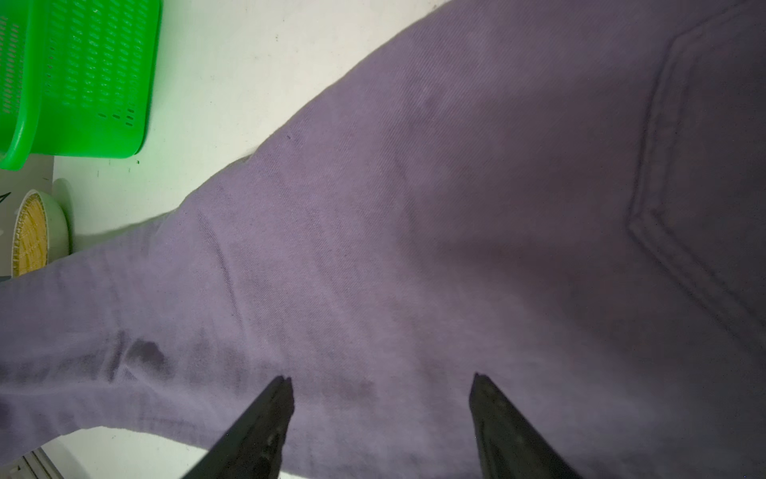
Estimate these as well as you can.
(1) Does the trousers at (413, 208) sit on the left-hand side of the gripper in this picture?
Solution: no
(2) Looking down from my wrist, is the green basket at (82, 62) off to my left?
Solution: yes
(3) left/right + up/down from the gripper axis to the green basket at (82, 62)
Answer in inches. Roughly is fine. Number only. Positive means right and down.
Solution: -12, -4
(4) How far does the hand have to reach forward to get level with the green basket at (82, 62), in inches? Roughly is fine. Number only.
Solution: 9
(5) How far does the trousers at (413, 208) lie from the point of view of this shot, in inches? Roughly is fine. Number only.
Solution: 6
